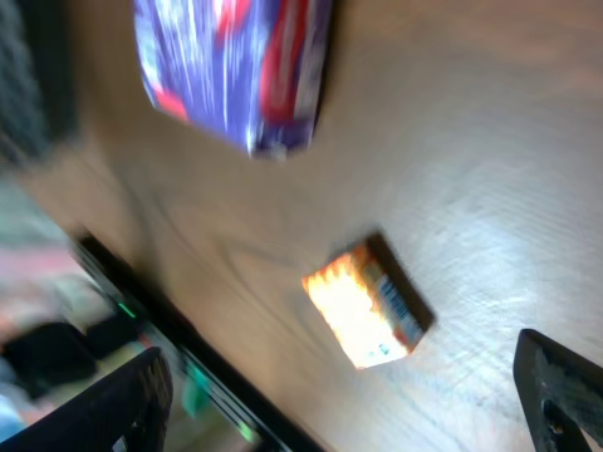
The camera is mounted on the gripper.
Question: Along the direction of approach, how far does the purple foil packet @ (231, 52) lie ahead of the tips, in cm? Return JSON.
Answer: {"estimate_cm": 15.0}

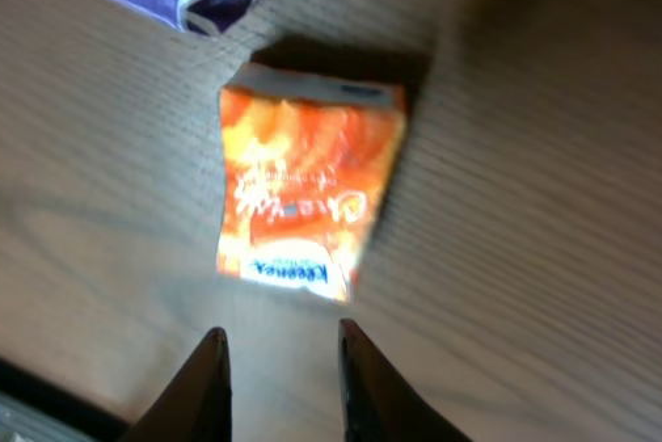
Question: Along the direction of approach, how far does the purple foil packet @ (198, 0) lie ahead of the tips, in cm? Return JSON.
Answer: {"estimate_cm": 2.2}

